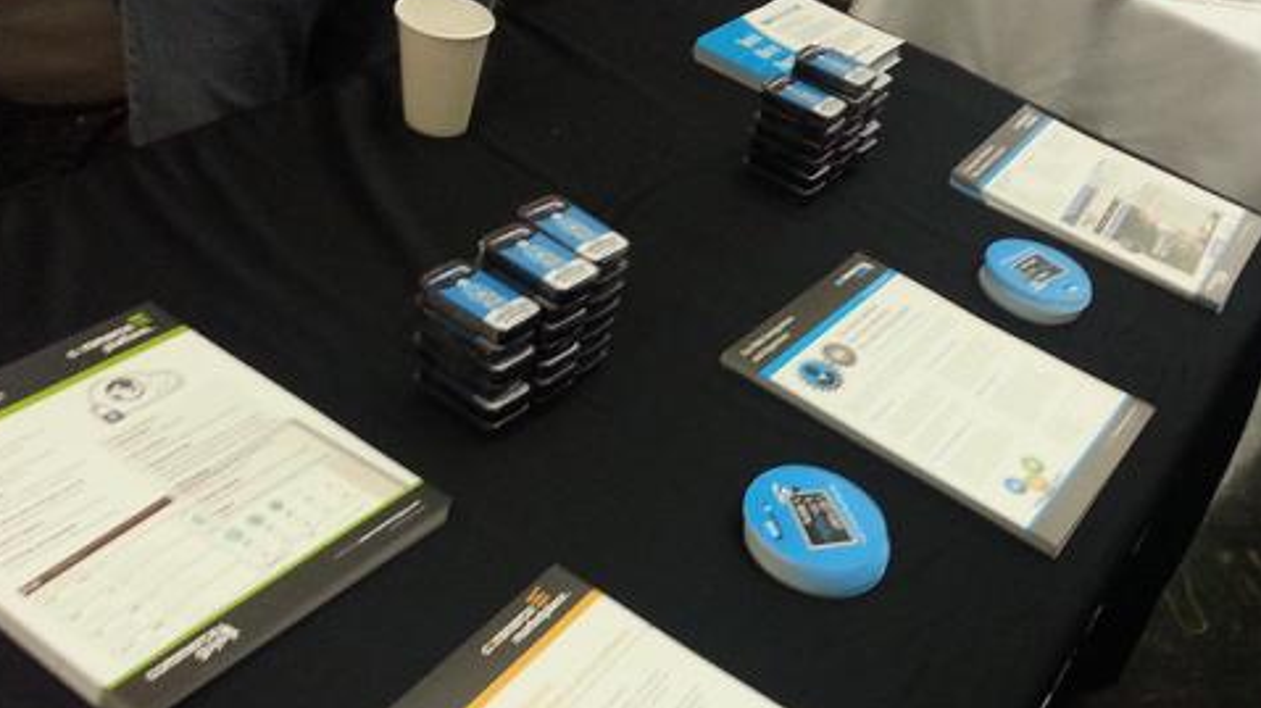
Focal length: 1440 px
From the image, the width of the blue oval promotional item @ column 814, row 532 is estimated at 9.7 centimetres.
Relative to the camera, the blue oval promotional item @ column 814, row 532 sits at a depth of 88.9 centimetres.
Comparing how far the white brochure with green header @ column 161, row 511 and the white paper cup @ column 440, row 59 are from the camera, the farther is the white paper cup.
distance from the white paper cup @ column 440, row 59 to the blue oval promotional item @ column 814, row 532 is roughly 48.3 centimetres
